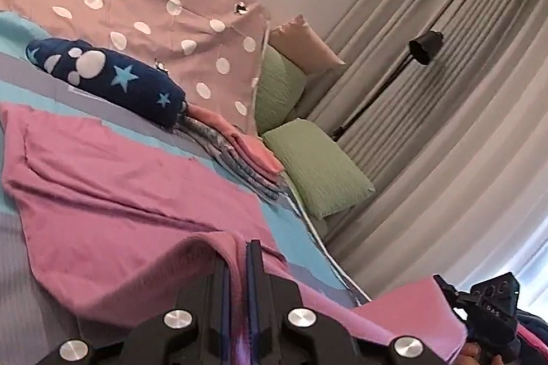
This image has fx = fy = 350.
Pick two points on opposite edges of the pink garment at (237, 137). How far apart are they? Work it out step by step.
Physical size ≈ 25.3 cm
Endpoints: (196, 104), (280, 172)
Apparent size = √((280 - 196)² + (172 - 104)²) = 108 px
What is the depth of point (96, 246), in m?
0.30
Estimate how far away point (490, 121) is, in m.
1.17
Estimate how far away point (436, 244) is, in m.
1.24
